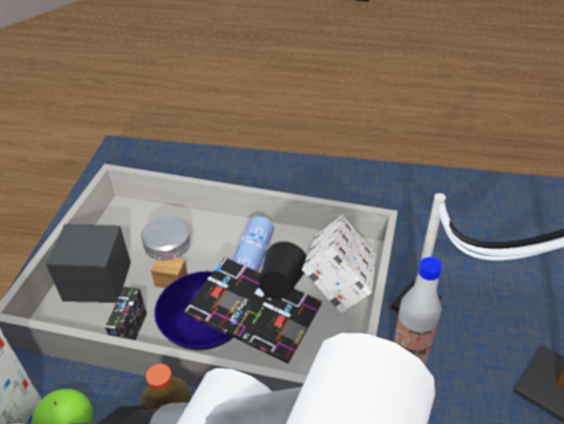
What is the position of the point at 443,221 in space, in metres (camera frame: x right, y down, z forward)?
(0.245, 0.014, 0.885)

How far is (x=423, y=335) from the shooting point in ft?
2.860

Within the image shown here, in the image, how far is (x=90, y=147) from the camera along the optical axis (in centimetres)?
259.8

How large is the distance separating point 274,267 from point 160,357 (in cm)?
22.6

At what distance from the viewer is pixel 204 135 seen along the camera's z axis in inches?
104.43

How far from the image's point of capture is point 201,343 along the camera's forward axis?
98.8cm

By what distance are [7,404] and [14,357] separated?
0.066 m

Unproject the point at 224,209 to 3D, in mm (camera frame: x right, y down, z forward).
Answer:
(-116, -5, 1216)

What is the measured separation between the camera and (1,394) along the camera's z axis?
2.674 ft

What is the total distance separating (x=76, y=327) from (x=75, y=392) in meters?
0.179

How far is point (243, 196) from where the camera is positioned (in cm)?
117.8

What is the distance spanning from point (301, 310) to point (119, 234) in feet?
1.152

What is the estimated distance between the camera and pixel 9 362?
0.822 metres

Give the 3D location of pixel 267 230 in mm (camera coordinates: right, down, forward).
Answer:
(-26, 36, 1126)

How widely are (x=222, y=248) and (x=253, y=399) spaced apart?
25.28 inches

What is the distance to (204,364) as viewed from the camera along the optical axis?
88.6 centimetres

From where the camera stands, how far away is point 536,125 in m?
2.686
